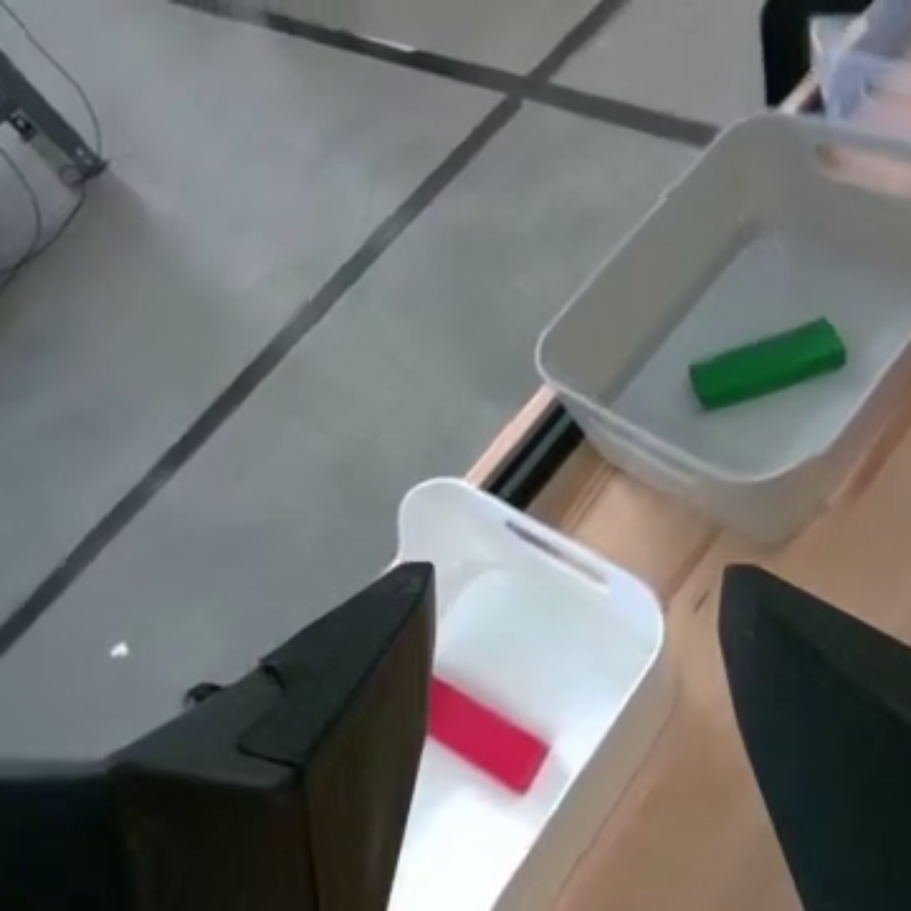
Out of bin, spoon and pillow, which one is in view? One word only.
Bin
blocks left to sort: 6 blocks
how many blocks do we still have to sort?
There are 6 blocks left to sort.
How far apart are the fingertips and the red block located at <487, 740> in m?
0.29
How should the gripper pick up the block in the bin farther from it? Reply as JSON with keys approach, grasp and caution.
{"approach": "from above, through the open top of the bin", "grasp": "close the fingers across the block's long sides near its middle", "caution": "keep the fingers clear of the bin walls and rim"}
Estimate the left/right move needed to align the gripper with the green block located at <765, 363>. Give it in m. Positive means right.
0.12
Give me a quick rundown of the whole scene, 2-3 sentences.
Two open plastic bins sit on a light wooden surface, each with a single coloured block inside. Dark gripper fingers come in from the bottom of the frame. Beyond the wood there's a grey floor with dark lines crossing it, plus some cables at the left.
